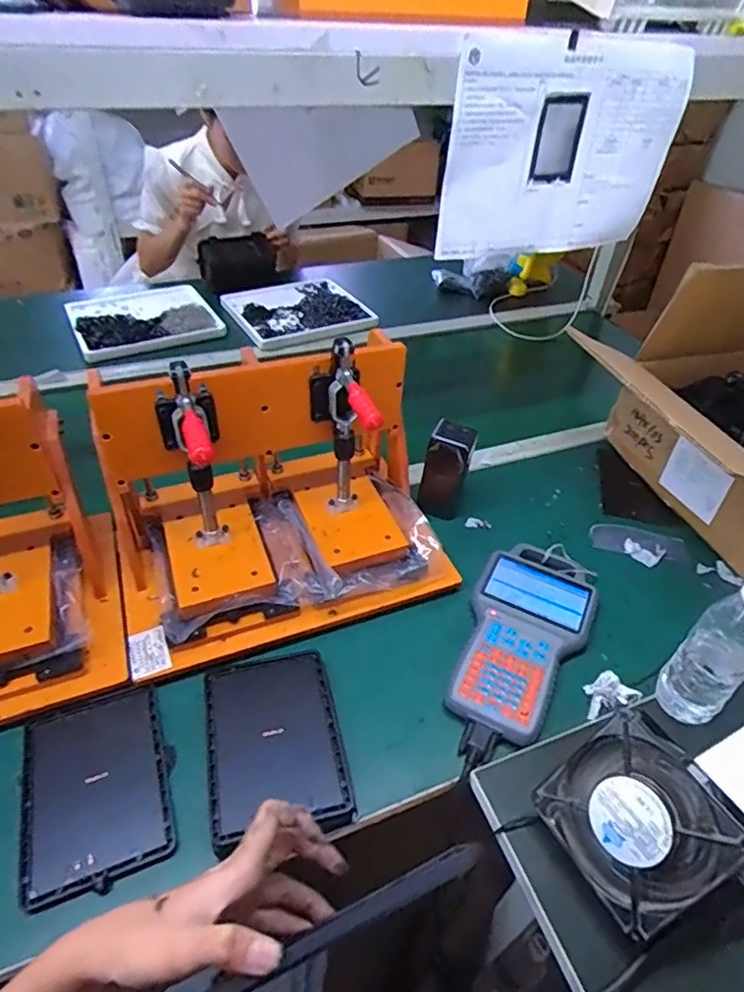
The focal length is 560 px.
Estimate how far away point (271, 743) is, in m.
0.517
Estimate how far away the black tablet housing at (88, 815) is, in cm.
50.7
